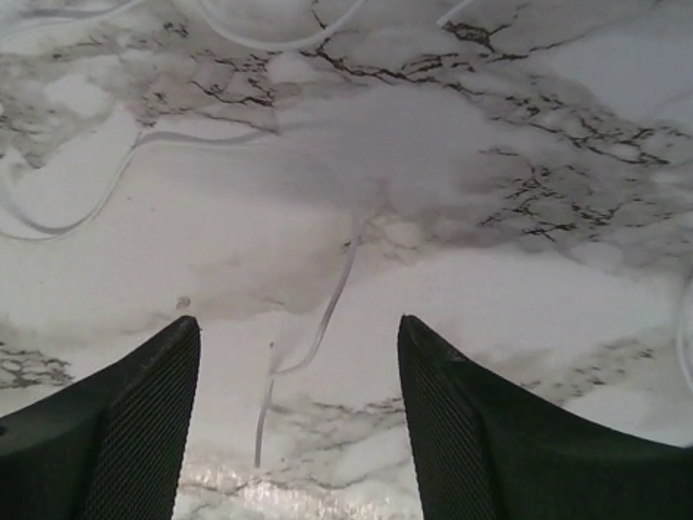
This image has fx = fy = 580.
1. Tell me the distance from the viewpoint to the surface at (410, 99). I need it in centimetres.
16.8 centimetres or so.
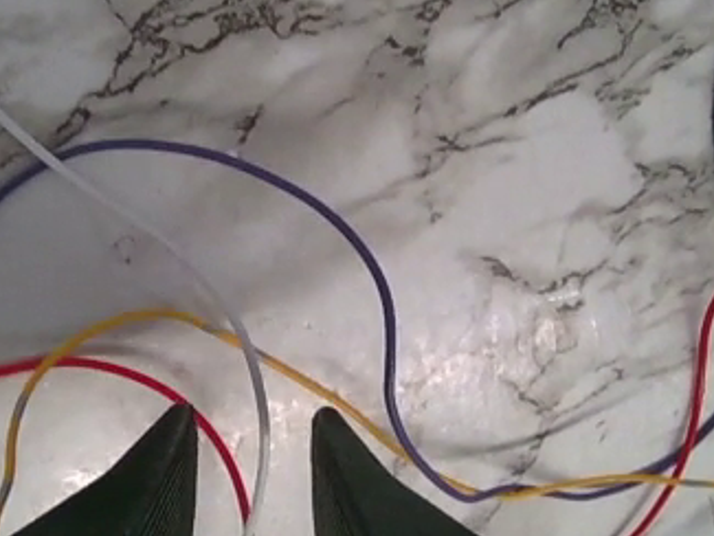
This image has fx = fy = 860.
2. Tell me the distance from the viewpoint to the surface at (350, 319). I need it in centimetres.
17.9 centimetres or so.
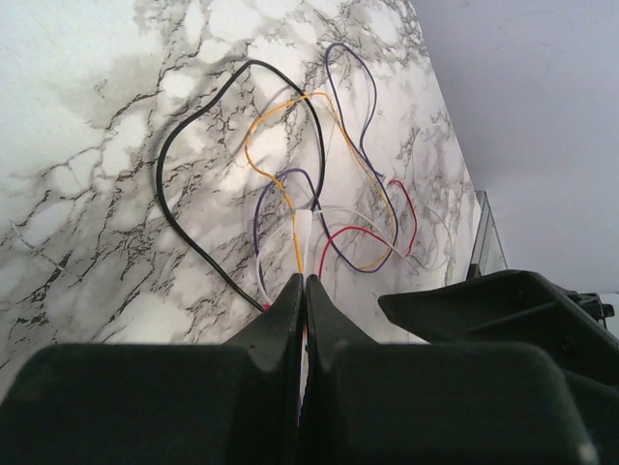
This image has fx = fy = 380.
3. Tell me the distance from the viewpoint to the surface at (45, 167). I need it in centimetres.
13.8 centimetres or so.
